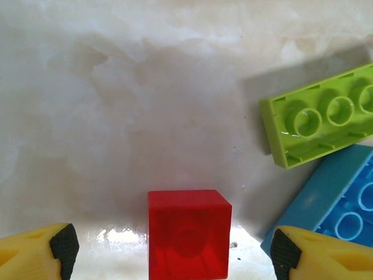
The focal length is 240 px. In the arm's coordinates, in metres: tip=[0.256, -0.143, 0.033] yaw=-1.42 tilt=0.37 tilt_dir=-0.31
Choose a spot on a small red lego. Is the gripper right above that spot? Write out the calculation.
Small red lego: pixel (189, 243)
Going straight down, the gripper lands at: (173, 235)
Offset right in the image: about 0.006 m
Offset up in the image: about -0.004 m
Image right, in the arm's axes = (cos(yaw), sin(yaw)) = (cos(-1.42), sin(-1.42)) = (0.150, -0.989)
Image up, in the arm's axes = (-sin(yaw), cos(yaw)) = (0.989, 0.150)
Move = offset right * image right + offset up * image up = 0.006 * (0.150, -0.989) + (-0.004) * (0.989, 0.150) = (-0.003, -0.007) m
Goal = tip + move = (0.256, -0.143) + (-0.003, -0.007) = (0.253, -0.150) m
Length of the move = sqrt((-0.003)^2 + (-0.007)^2) = 0.008 m
Lined up (within 0.02 m)? 0.008 < 0.02, so yes
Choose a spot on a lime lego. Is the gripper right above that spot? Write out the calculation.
Lime lego: pixel (320, 115)
Going straight down, the gripper lands at: (173, 235)
Offset right in the image: about 0.069 m
Offset up in the image: about 0.046 m
Image right, in the arm's axes = (cos(yaw), sin(yaw)) = (cos(-1.42), sin(-1.42)) = (0.150, -0.989)
Image up, in the arm's axes = (-sin(yaw), cos(yaw)) = (0.989, 0.150)
Move = offset right * image right + offset up * image up = 0.069 * (0.150, -0.989) + 0.046 * (0.989, 0.150) = (0.056, -0.061) m
Goal = tip + move = (0.256, -0.143) + (0.056, -0.061) = (0.312, -0.204) m
Length of the move = sqrt(0.056^2 + (-0.061)^2) = 0.083 m
Lined up (within 0.02 m)? 0.083 >= 0.02, so no
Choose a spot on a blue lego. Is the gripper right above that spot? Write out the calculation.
Blue lego: pixel (339, 204)
Going straight down, the gripper lands at: (173, 235)
Offset right in the image: about 0.072 m
Offset up in the image: about 0.008 m
Image right, in the arm's axes = (cos(yaw), sin(yaw)) = (cos(-1.42), sin(-1.42)) = (0.150, -0.989)
Image up, in the arm's axes = (-sin(yaw), cos(yaw)) = (0.989, 0.150)
Move = offset right * image right + offset up * image up = 0.072 * (0.150, -0.989) + 0.008 * (0.989, 0.150) = (0.019, -0.070) m
Goal = tip + move = (0.256, -0.143) + (0.019, -0.070) = (0.275, -0.213) m
Length of the move = sqrt(0.019^2 + (-0.070)^2) = 0.073 m
Lined up (within 0.02 m)? 0.073 >= 0.02, so no
